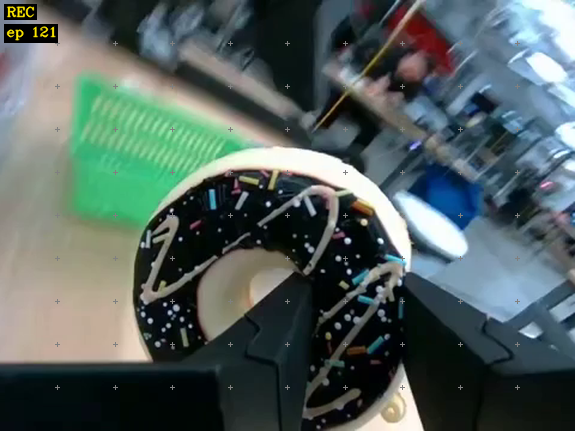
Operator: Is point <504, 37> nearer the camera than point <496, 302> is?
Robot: No.
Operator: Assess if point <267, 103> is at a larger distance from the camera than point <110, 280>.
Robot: Yes.
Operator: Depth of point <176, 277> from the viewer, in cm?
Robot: 10.5
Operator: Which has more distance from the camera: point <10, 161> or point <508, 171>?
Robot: point <508, 171>
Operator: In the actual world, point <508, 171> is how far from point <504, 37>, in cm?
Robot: 150.4
